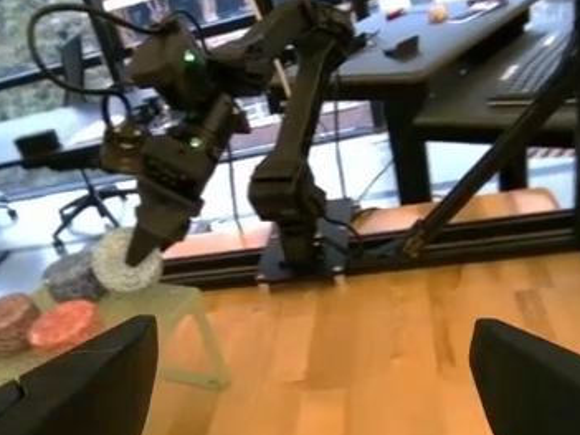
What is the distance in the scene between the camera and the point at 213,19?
340.4cm

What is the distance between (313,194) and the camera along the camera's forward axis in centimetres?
69.6

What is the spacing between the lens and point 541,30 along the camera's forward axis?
1.261 m

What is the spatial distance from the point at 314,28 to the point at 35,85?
3535 millimetres

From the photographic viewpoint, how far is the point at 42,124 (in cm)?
230.5

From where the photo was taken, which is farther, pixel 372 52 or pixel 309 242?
pixel 372 52

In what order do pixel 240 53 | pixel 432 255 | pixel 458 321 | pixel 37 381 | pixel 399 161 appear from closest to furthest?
1. pixel 37 381
2. pixel 240 53
3. pixel 458 321
4. pixel 432 255
5. pixel 399 161

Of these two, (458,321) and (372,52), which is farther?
(372,52)

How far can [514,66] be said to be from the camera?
1084 millimetres

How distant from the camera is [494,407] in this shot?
9.7 cm

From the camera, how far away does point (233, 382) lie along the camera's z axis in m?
0.605

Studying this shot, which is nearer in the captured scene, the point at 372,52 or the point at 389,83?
the point at 389,83

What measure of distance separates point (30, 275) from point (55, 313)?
2823 mm

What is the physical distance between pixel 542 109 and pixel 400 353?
0.307 m

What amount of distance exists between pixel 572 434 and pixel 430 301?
0.598 meters

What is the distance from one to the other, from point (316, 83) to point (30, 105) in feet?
11.829

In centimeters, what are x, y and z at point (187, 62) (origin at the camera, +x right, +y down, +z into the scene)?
(-9.7, -14.5, 50.4)

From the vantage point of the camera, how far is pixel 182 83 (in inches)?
19.94

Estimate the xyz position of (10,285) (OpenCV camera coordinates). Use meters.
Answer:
(-1.586, 0.384, 2.929)

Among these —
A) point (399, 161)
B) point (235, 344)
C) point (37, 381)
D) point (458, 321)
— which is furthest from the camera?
point (399, 161)

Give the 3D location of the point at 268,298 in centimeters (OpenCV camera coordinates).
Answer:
(-3.1, 11.3, 73.9)

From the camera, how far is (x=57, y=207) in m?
3.700

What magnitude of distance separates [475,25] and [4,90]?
3533 millimetres
